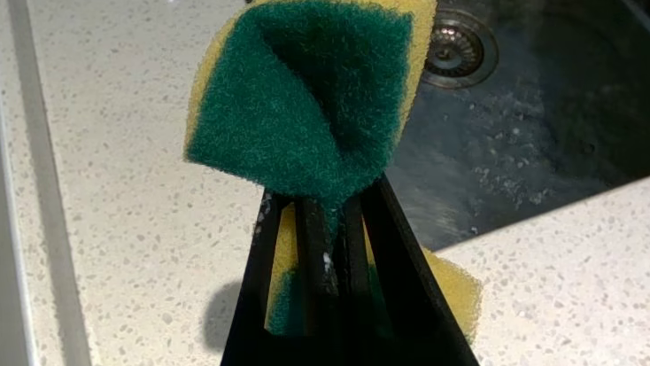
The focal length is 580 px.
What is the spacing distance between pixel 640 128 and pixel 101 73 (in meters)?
0.561

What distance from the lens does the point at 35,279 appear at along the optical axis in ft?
0.872

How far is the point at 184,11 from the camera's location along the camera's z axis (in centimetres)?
39.3

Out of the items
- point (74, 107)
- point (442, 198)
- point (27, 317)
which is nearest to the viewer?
point (27, 317)

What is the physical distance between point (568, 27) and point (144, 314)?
633 millimetres

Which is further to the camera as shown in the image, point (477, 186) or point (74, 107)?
point (477, 186)

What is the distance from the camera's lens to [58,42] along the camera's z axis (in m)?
0.373

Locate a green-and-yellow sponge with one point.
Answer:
(308, 88)

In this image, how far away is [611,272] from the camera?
12.98 inches

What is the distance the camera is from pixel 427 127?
0.642 m

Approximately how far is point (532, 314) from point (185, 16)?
0.940 feet

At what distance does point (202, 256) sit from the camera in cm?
31.6

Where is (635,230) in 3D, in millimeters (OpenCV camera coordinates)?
(174, 27, 342)

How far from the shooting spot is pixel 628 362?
1.009ft

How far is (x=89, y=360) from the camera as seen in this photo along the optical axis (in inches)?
11.27

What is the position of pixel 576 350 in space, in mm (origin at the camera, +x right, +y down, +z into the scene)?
(128, 86, 308)

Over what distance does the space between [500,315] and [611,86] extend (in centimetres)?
46.7

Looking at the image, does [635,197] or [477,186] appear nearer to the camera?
[635,197]
